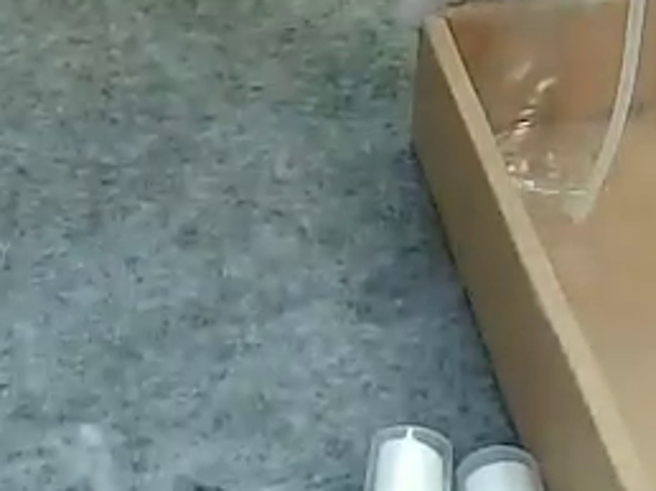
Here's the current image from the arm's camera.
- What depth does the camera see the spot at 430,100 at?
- about 29.5 cm
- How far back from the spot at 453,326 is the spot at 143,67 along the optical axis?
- about 5.5 cm
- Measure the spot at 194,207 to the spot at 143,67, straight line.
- about 5.8 cm
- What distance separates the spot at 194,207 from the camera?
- about 30.4 cm
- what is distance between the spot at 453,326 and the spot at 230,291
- about 5.5 cm
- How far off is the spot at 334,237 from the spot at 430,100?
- about 4.1 cm
